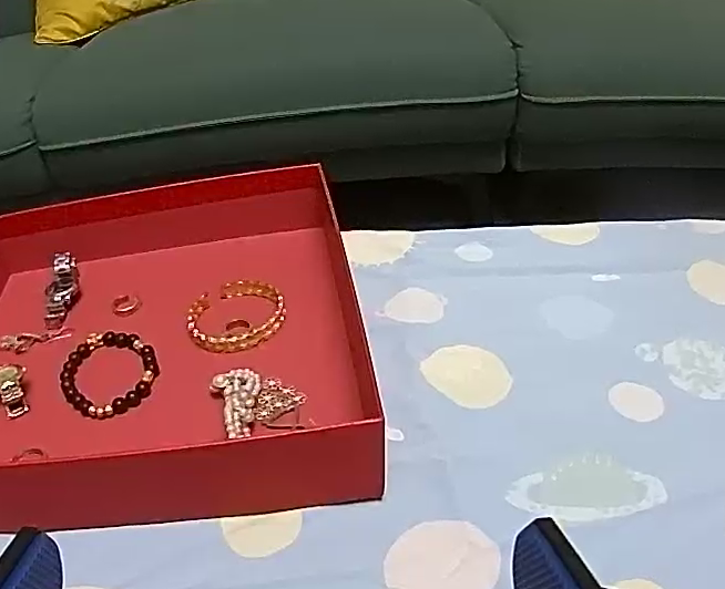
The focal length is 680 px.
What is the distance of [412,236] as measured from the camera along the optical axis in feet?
1.505

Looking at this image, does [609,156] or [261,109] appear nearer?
[261,109]

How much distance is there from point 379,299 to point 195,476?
0.176 meters

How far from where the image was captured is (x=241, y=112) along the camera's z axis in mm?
898

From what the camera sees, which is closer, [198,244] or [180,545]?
[180,545]

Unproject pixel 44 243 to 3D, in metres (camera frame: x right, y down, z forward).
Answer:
(-0.222, -0.039, 0.443)

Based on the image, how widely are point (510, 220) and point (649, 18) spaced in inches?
16.57

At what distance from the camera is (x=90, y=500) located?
264 mm

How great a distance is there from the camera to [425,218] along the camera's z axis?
1.230 m

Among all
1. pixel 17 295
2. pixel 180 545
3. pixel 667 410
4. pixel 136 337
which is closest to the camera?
pixel 180 545

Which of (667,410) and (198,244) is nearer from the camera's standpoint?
(667,410)

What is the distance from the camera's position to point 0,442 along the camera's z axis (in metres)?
0.319

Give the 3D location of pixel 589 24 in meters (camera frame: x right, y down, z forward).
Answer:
(0.352, -0.411, 0.944)

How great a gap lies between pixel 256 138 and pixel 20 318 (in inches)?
22.38

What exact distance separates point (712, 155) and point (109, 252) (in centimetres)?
95.9

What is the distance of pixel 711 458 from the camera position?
0.295 metres

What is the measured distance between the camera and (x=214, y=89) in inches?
35.26

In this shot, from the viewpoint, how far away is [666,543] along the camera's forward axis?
0.260m

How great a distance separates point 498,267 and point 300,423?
6.78 inches

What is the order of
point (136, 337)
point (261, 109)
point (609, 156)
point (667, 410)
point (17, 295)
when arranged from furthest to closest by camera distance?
point (609, 156) > point (261, 109) > point (17, 295) > point (136, 337) > point (667, 410)

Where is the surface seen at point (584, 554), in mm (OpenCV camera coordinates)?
(95, 106, 260)

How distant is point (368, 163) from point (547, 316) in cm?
64.1

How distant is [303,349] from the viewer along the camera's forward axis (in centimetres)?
37.2
